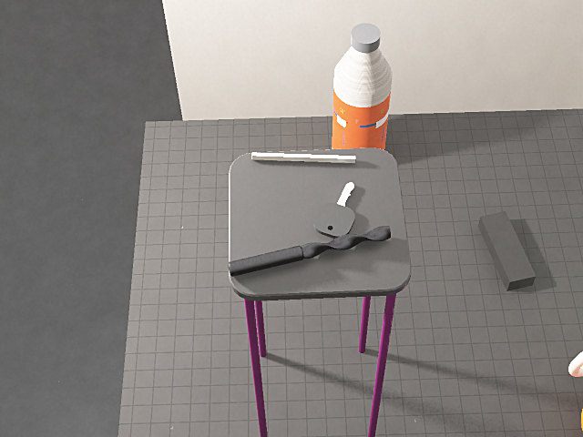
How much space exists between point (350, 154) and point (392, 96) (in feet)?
2.995

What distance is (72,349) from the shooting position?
1821mm

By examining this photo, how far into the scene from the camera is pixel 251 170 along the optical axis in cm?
68.9

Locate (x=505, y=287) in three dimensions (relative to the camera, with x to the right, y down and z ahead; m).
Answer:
(0.229, 0.074, 0.990)

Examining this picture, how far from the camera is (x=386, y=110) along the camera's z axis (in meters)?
1.015

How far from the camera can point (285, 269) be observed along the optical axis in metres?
0.640

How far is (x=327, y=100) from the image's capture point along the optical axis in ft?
5.222

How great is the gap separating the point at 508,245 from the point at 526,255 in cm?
2.1

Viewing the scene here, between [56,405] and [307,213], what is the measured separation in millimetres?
1232

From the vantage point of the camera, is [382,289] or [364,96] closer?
[382,289]

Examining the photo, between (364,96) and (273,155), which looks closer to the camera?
(273,155)

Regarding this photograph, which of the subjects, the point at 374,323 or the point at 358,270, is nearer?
the point at 358,270

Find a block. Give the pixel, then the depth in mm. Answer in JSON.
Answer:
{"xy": [506, 251], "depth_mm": 993}

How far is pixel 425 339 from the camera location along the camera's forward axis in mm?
956

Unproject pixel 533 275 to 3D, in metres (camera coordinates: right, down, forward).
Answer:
(0.255, 0.060, 0.976)

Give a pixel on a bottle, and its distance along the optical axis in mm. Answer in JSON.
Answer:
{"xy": [362, 92], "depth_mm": 970}

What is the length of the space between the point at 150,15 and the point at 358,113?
1489mm

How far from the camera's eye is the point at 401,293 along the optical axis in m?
0.988

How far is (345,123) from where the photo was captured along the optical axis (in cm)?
101.7
